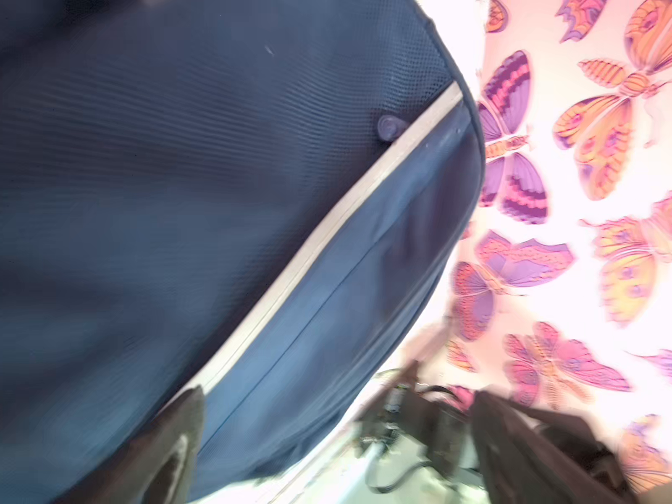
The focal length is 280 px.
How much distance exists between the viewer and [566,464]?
0.069 metres

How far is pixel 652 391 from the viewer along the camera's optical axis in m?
0.510

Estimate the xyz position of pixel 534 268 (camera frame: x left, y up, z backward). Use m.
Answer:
(-0.420, -0.032, -0.598)

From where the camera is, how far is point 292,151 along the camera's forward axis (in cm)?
13.1

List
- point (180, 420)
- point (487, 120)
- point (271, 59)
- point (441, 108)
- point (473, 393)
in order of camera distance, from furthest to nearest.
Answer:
point (473, 393) → point (487, 120) → point (441, 108) → point (271, 59) → point (180, 420)

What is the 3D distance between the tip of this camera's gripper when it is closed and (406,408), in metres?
0.416

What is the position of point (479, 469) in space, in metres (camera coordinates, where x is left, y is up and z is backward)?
(-0.049, -0.069, -0.097)

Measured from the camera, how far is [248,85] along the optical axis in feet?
0.379

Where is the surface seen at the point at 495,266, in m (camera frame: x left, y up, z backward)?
(-0.363, -0.031, -0.646)

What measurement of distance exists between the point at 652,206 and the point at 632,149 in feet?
0.313

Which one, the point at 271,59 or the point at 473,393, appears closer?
the point at 271,59

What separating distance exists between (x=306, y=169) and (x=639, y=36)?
0.677m

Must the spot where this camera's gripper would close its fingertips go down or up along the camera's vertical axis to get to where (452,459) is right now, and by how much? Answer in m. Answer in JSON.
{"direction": "down", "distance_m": 0.208}

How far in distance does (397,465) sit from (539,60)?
794mm

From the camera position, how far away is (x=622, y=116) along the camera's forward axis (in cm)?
48.6

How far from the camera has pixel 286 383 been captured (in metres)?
0.148

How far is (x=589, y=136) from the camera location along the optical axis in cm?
51.5

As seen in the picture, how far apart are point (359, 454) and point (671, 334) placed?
0.561 meters

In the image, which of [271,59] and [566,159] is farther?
[566,159]

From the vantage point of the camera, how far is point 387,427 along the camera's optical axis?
18.69 inches

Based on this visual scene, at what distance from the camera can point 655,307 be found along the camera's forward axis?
49.3 centimetres

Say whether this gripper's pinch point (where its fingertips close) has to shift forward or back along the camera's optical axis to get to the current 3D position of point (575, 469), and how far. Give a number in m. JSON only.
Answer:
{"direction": "back", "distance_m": 0.028}

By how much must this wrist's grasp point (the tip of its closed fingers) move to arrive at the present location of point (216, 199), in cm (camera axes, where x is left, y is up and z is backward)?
(4.8, 6.9, -2.0)

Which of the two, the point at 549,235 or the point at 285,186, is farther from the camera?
the point at 549,235

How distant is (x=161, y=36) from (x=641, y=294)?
0.738 metres

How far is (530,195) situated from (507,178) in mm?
57

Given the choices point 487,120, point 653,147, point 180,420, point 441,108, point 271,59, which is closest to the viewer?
point 180,420
